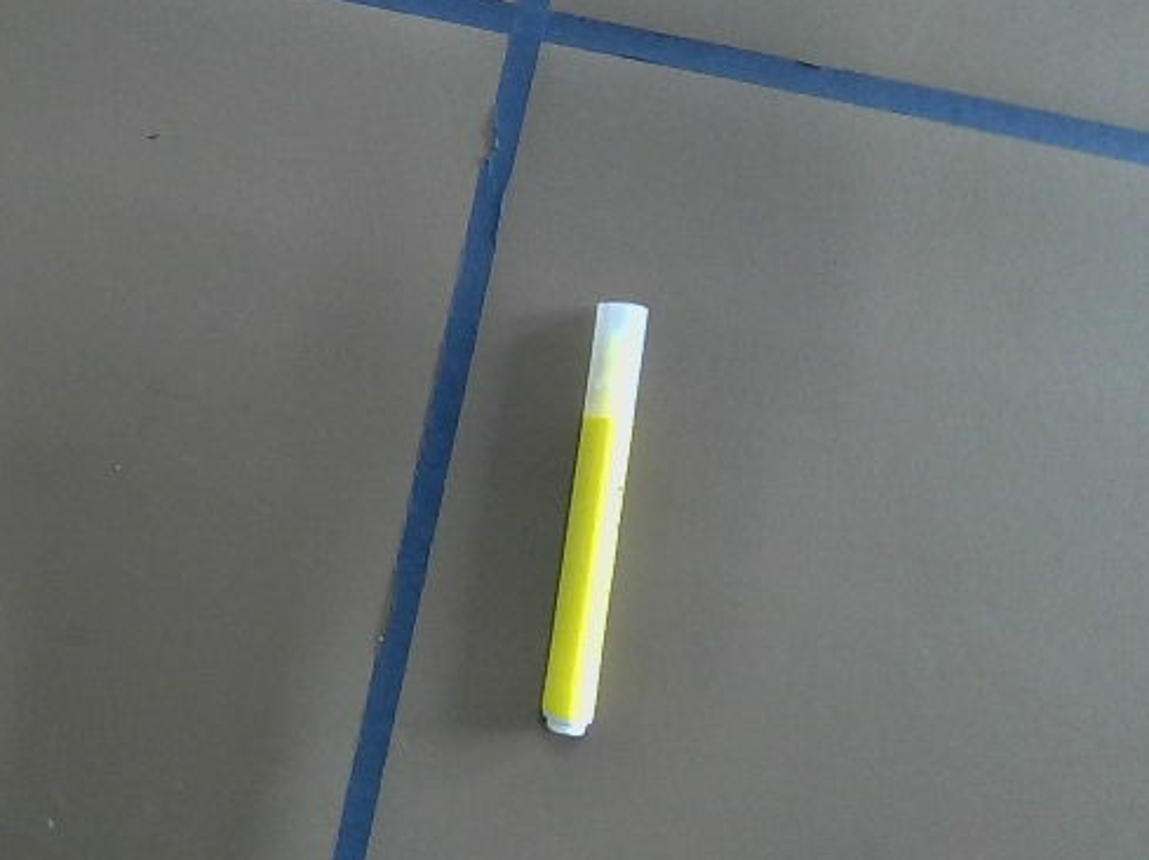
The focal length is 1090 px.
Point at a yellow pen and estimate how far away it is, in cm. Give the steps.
Location: (572, 682)
Edge pixels: (564, 735), (624, 304)
Size in the image = √((624 − 564)² + (735 − 304)²) = 435 px
Actual size ≈ 13.2 cm
Depth = focal length × actual size ÷ size in the image = 1090 × 13.2 ÷ 435 = 33.1 cm
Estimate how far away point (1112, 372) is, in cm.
34.0
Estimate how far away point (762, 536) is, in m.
0.341
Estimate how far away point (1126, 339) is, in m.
0.341
